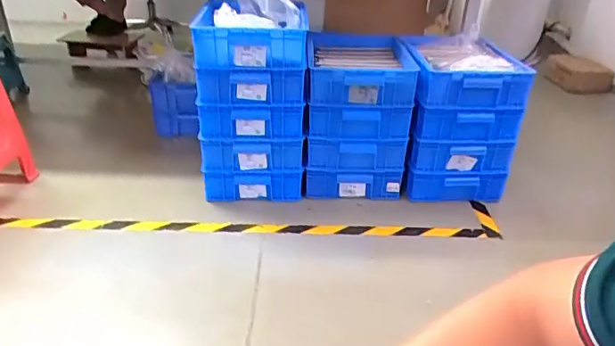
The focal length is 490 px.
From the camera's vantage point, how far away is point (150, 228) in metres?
1.320

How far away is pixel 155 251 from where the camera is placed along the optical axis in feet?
3.748

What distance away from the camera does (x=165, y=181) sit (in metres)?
1.384

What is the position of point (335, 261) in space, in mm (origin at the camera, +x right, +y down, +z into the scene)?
(69, 218, 1214)

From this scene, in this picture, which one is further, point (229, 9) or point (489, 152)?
point (489, 152)

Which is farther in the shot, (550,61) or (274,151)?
(550,61)

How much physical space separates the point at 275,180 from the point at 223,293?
0.411 m

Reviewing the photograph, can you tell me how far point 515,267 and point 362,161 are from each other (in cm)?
48.8

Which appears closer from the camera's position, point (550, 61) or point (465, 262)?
point (465, 262)

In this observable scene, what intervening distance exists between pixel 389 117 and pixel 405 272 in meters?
0.416

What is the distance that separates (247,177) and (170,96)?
0.457 m

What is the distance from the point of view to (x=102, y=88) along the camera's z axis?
219.9 centimetres

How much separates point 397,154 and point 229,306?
2.158 ft

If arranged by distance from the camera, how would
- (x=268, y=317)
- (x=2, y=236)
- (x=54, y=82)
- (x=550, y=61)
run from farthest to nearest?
(x=550, y=61)
(x=54, y=82)
(x=2, y=236)
(x=268, y=317)

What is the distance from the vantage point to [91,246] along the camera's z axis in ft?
3.740

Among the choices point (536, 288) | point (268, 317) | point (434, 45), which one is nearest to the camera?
point (536, 288)

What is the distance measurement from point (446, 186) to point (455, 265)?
30.0 cm

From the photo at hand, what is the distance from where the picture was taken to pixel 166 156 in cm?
172.3

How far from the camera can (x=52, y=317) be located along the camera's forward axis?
2.915 feet

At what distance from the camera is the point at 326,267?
46.86 inches

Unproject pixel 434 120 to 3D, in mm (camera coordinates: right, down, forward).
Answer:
(352, -144, 1369)

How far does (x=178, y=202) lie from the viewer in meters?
1.373

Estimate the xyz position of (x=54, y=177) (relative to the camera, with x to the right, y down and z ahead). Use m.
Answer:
(-0.728, 0.014, 1.423)
